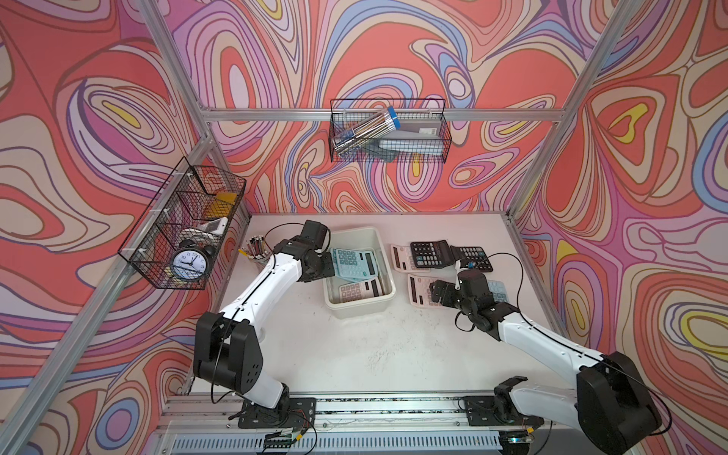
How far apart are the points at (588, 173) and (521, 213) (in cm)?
38.9
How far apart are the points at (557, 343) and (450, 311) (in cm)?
45.2
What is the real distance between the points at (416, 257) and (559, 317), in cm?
53.5
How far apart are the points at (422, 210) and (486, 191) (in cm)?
28.1
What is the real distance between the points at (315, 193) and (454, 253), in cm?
62.1
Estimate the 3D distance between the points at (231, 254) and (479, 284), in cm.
95.6
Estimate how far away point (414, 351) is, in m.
0.859
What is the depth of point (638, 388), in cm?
42.4
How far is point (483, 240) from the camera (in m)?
1.133
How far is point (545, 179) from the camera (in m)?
1.046
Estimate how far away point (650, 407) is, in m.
0.422
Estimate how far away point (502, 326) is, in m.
0.589
